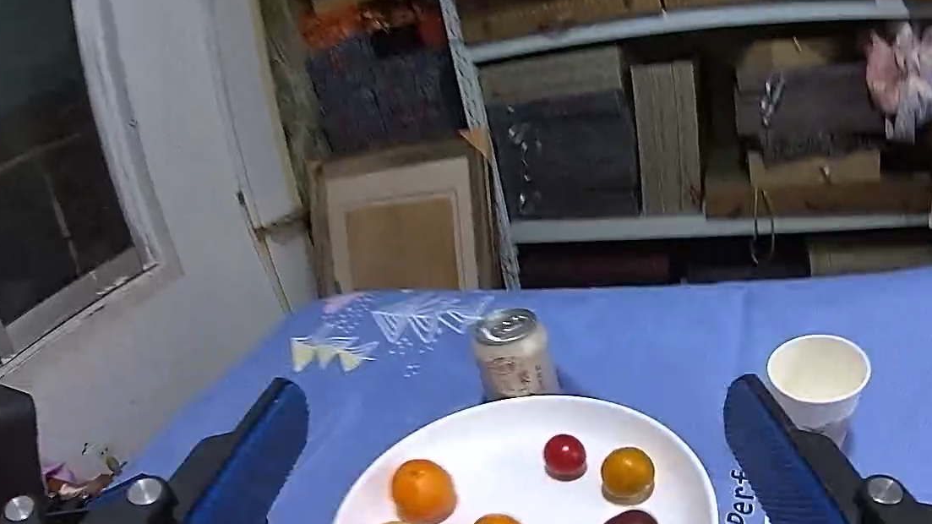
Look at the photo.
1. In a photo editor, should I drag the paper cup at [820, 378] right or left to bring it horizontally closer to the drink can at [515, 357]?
Left.
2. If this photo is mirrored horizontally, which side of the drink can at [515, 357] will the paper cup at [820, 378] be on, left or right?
Left.
